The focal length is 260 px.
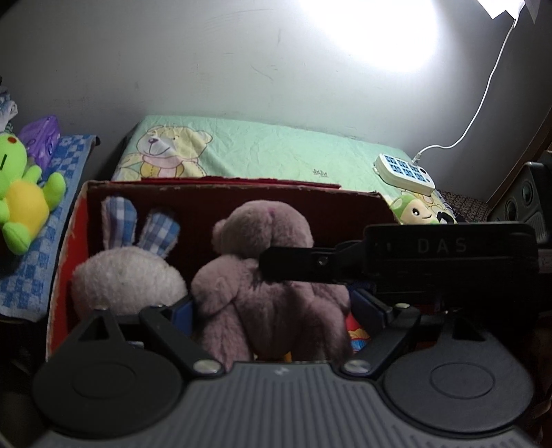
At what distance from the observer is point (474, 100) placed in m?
0.644

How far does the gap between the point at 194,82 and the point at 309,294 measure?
0.544m

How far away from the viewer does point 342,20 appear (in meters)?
0.426

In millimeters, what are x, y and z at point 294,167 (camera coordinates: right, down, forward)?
(20, -122, 496)

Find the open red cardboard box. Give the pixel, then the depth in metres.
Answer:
[242,193], 0.214 metres

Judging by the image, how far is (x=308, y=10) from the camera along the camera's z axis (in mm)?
401

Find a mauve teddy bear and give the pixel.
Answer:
(262,310)

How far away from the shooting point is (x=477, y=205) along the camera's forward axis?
106.1 centimetres

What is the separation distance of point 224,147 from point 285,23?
0.309 metres

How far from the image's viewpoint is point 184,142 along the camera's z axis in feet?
1.476

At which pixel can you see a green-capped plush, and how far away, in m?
(413,210), 0.358 m

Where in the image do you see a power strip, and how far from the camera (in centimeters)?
[403, 171], 57.5 centimeters

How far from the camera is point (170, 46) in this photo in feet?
1.303

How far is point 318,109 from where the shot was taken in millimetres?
606

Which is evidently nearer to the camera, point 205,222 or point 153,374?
point 153,374

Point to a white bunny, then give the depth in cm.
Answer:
(127, 272), 12.6 cm

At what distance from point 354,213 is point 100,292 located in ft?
0.814

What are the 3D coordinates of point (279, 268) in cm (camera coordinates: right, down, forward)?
(-0.2, 2.0, 13.1)

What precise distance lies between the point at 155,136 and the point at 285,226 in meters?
0.427

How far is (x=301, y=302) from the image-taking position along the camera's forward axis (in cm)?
13.0

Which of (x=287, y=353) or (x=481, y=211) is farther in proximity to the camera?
(x=481, y=211)

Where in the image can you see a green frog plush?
(24, 193)

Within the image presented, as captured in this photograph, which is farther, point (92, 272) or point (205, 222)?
point (205, 222)
